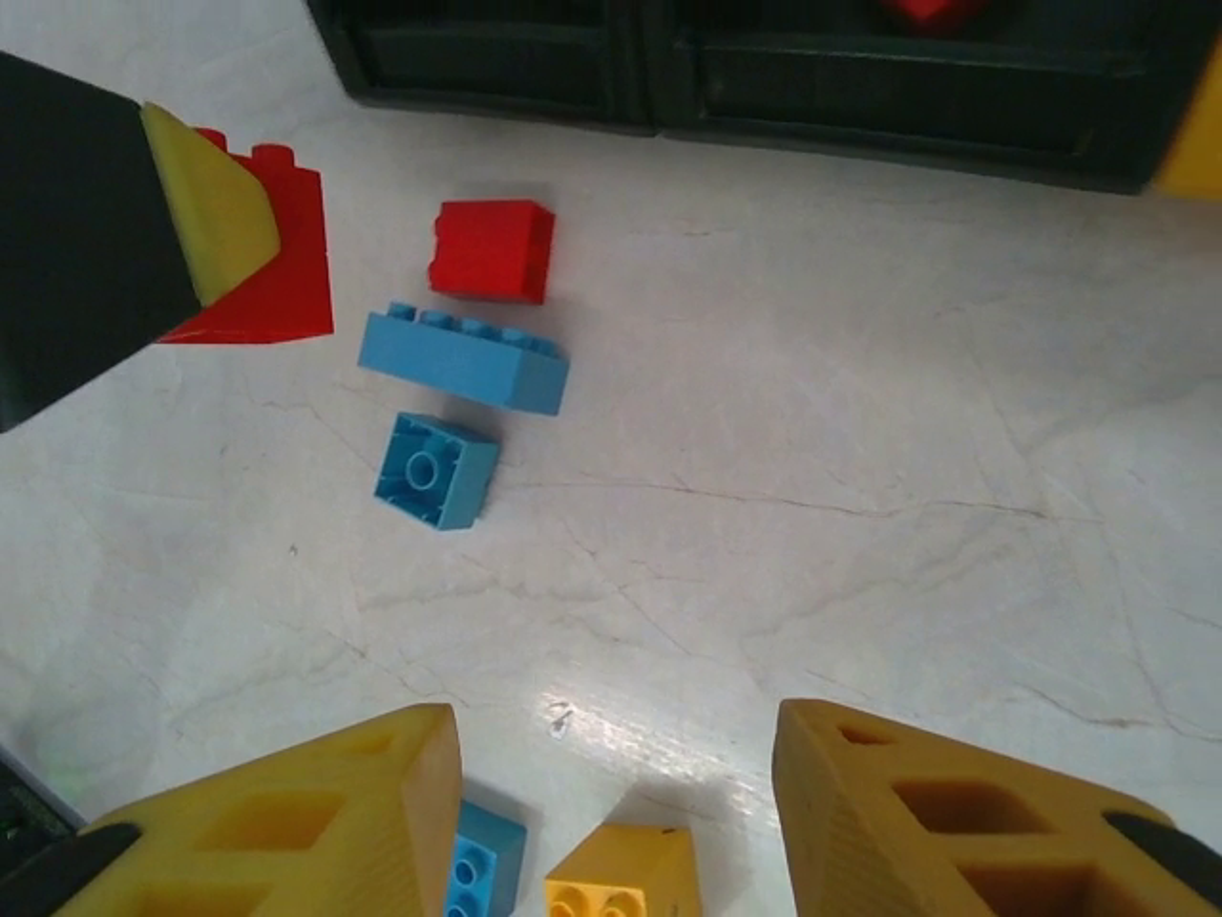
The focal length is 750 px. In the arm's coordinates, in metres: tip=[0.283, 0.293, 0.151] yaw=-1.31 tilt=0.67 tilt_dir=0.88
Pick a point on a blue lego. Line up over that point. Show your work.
Blue lego: at (489, 845)
Spot straight below the gripper: (811, 612)
Offset right in the picture ≈ -0.104 m
Offset up in the picture ≈ -0.080 m
Picture right, in the arm's axes = (cos(yaw), sin(yaw)) = (cos(-1.31), sin(-1.31)) = (0.258, -0.966)
Picture up, in the arm's axes = (-sin(yaw), cos(yaw)) = (0.966, 0.258)
Move = offset right × picture right + offset up × picture up = -0.104 × (0.258, -0.966) + (-0.080) × (0.966, 0.258) = (-0.104, 0.080) m
Goal = tip + move = (0.283, 0.293) + (-0.104, 0.080) = (0.179, 0.373) m
Length of the move = √((-0.104)² + 0.080²) = 0.131 m
Lined up before moving (within 0.02 m)? 0.131 ≥ 0.02, so no
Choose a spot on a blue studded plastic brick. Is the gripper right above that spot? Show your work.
Blue studded plastic brick: at (503, 367)
Spot straight below the gripper: (811, 612)
Offset right in the picture ≈ -0.085 m
Offset up in the picture ≈ 0.073 m
Picture right, in the arm's axes = (cos(yaw), sin(yaw)) = (cos(-1.31), sin(-1.31)) = (0.258, -0.966)
Picture up, in the arm's axes = (-sin(yaw), cos(yaw)) = (0.966, 0.258)
Move = offset right × picture right + offset up × picture up = -0.085 × (0.258, -0.966) + 0.073 × (0.966, 0.258) = (0.049, 0.101) m
Goal = tip + move = (0.283, 0.293) + (0.049, 0.101) = (0.332, 0.394) m
Length of the move = √(0.049² + 0.101²) = 0.112 m
Lined up (within 0.02 m)? 0.112 ≥ 0.02, so no
